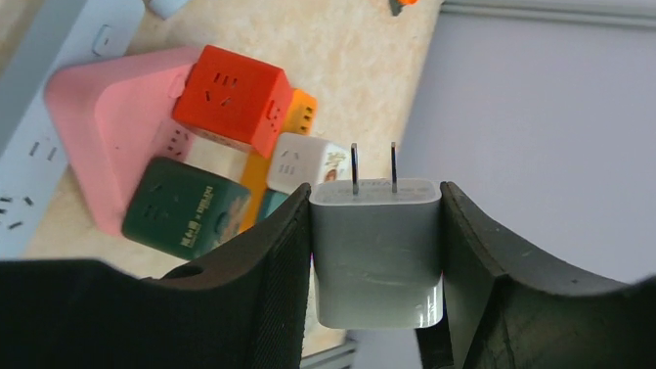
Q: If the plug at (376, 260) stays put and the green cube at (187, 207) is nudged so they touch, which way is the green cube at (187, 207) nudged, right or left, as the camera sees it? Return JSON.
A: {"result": "right"}
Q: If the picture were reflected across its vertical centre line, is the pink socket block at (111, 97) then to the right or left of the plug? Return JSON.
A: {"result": "right"}
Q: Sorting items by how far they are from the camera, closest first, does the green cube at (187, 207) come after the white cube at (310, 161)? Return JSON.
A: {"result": "no"}
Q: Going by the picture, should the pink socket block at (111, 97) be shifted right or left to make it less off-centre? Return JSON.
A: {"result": "right"}
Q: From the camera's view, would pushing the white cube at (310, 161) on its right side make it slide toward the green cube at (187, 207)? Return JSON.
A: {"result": "yes"}
